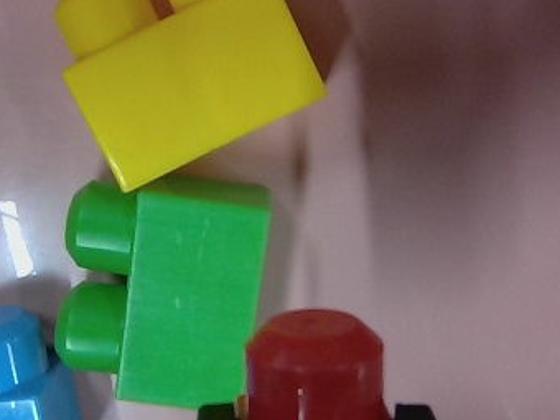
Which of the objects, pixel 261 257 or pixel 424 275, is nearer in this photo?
pixel 261 257

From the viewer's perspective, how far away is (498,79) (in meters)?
0.233

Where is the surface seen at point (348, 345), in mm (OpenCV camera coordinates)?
(13, 26, 146)

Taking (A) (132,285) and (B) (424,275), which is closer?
(A) (132,285)

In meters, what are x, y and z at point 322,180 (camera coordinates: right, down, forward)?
(0.013, -0.009, 0.240)

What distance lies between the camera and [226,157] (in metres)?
0.238

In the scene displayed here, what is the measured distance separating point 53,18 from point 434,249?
0.453 ft

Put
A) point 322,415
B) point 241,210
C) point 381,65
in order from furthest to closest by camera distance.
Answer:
1. point 381,65
2. point 241,210
3. point 322,415

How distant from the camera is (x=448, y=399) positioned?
0.260 m

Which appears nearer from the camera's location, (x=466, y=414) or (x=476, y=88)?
(x=476, y=88)

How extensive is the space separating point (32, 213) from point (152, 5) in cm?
7.8

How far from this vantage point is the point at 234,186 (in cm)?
23.1

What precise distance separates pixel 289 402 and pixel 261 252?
0.074 m

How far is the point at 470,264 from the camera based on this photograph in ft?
0.814

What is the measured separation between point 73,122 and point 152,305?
0.063 meters

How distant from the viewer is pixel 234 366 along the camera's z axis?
0.723ft

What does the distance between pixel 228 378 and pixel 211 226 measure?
45 mm

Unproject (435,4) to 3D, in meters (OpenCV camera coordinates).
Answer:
(0.046, -0.061, 0.227)

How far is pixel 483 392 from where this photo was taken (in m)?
0.259

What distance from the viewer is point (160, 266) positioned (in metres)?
0.212

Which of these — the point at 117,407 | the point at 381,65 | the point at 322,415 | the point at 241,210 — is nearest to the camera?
the point at 322,415

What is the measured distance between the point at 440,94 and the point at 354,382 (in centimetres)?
11.8

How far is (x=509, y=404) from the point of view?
261mm
